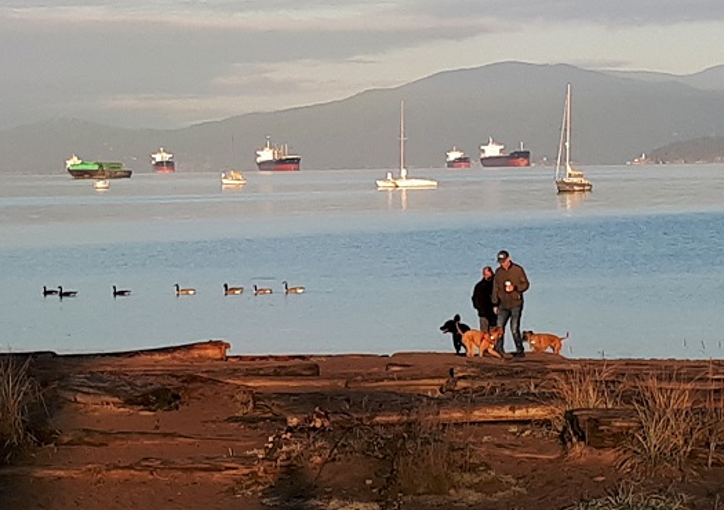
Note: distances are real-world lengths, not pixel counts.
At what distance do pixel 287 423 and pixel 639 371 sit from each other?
4.07 metres

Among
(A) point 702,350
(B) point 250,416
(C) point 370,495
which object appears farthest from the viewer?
(A) point 702,350

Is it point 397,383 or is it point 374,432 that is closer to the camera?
point 374,432

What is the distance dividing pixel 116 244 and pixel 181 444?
59052 millimetres

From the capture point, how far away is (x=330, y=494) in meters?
9.45

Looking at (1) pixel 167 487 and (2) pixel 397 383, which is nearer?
(1) pixel 167 487

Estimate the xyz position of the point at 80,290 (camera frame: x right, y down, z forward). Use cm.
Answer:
(-868, 108, 4536)

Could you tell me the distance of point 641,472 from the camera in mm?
9672

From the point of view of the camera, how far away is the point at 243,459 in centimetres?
1011

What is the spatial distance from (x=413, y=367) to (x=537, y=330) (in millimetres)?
18088

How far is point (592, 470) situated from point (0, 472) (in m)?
3.97

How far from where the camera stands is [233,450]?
10506 mm

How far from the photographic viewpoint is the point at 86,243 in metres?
70.6

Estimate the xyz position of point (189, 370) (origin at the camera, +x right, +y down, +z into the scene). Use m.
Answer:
(-1.63, 1.09, 13.87)

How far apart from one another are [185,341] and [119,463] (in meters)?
22.1

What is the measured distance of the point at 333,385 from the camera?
13.2 m

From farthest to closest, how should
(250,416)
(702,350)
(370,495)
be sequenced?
1. (702,350)
2. (250,416)
3. (370,495)

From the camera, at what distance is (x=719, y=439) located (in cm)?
992

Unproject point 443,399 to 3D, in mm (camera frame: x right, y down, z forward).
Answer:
(650, 1151, 11694)

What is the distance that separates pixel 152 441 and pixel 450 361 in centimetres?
502

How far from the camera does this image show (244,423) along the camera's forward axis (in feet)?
37.4

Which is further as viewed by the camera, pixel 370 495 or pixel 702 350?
pixel 702 350

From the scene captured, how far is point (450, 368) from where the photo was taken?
13.9 meters
